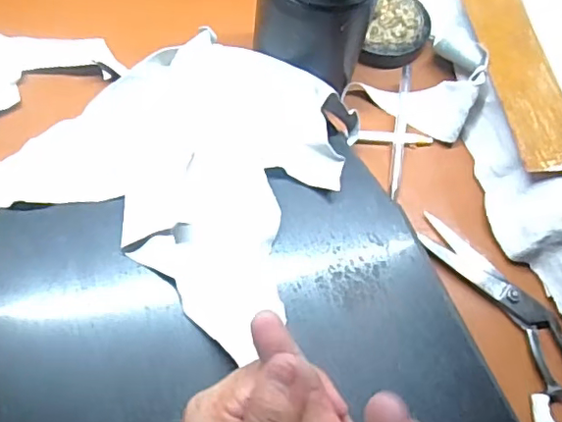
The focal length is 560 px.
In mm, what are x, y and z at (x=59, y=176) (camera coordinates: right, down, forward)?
(-169, -27, 421)

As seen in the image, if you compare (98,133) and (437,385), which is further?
(98,133)

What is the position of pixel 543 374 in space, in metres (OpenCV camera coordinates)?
(0.190, 0.118, 0.412)

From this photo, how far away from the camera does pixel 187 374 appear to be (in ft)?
1.200

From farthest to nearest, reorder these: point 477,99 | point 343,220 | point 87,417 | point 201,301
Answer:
point 477,99 > point 343,220 > point 201,301 > point 87,417

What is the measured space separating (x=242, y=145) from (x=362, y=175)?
0.101m

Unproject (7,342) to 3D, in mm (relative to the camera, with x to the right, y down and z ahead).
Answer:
(-177, 85, 359)

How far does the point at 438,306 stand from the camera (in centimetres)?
40.8

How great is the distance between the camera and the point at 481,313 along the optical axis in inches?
16.79

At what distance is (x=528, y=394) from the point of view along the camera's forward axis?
40.6 cm

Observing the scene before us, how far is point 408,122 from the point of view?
1.620ft

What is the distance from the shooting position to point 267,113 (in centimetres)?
43.6

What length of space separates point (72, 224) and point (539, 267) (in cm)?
36.0

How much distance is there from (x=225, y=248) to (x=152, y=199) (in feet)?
0.211

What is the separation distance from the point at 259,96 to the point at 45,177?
0.577 feet

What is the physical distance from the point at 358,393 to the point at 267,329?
14.7 cm

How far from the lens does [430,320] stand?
403 mm

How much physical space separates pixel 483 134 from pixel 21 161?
387mm

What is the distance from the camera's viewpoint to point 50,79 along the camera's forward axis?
47.6cm

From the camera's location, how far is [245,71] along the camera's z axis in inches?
17.40

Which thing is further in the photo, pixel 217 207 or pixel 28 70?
pixel 28 70

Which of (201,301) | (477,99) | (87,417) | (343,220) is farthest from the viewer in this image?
(477,99)
